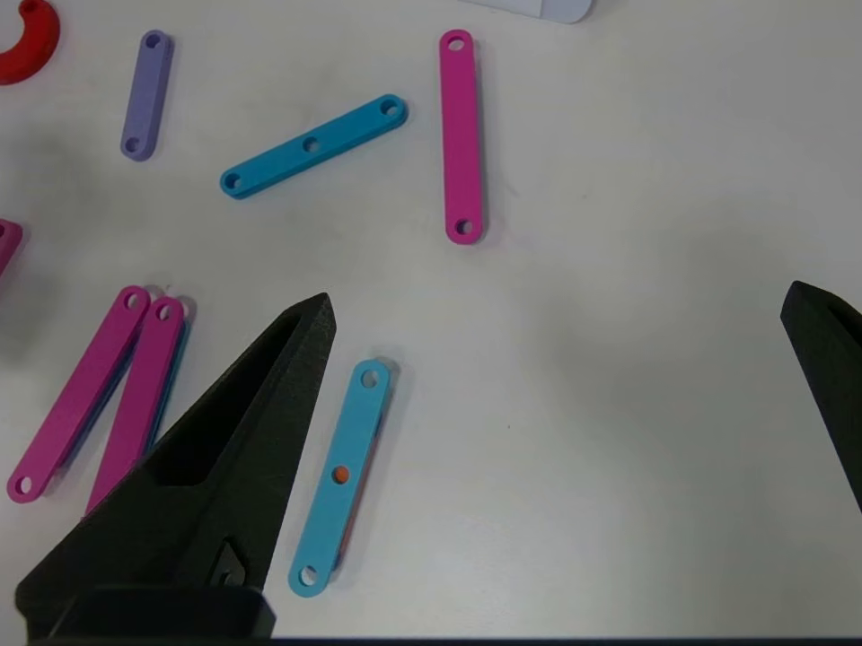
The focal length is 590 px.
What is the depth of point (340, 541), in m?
0.289
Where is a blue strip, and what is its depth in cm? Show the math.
Position in the image: (372, 119)
Opposite edges: (223, 190), (405, 104)
Apparent span = √((405 - 223)² + (190 - 104)²) = 201 px
True span ≈ 11.9 cm
Depth = focal length · true span / apparent span = 590 · 11.9 / 201 = 34.9 cm
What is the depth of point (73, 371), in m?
0.334
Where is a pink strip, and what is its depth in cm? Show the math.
Position in the image: (104, 355)
Opposite edges: (18, 501), (144, 289)
Apparent span = √((144 - 18)² + (501 - 289)²) = 247 px
True span ≈ 13.0 cm
Depth = focal length · true span / apparent span = 590 · 13.0 / 247 = 31.1 cm
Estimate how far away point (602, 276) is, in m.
0.312
